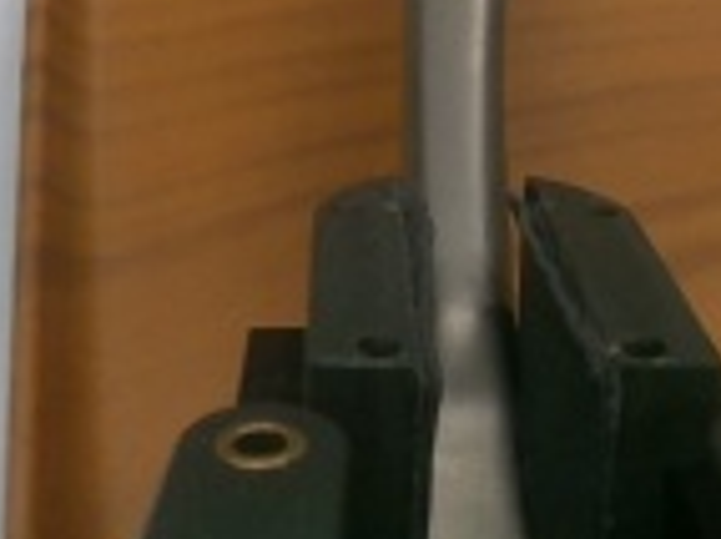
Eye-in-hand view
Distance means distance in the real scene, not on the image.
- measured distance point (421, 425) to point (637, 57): 11.1 centimetres
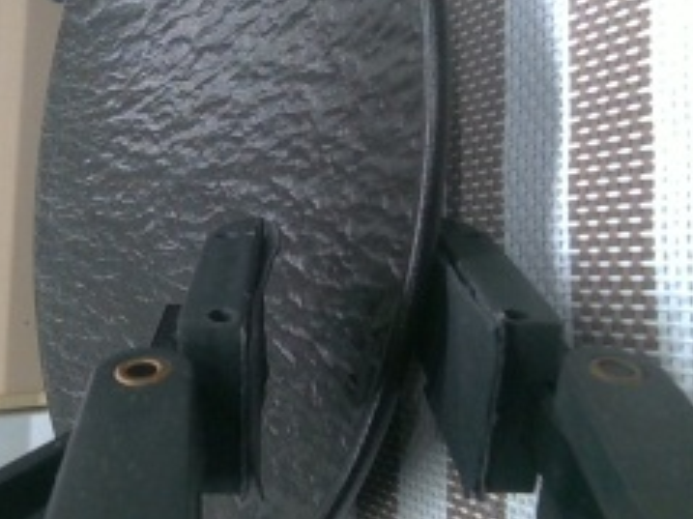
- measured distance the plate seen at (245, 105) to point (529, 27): 6.6 centimetres
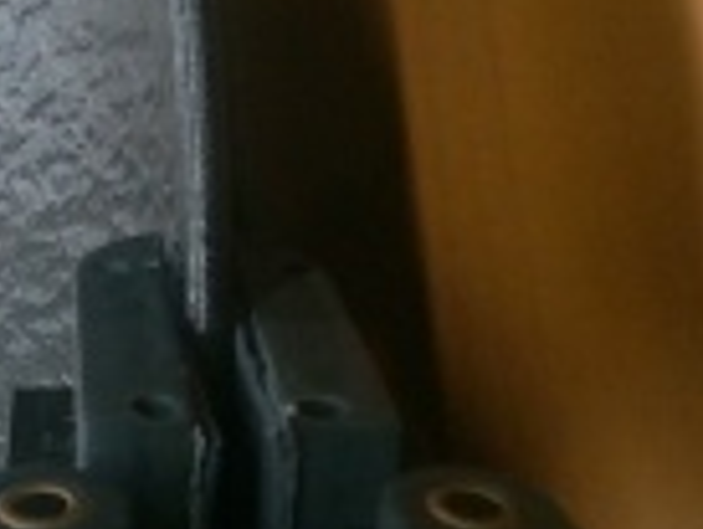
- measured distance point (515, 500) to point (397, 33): 7.0 centimetres
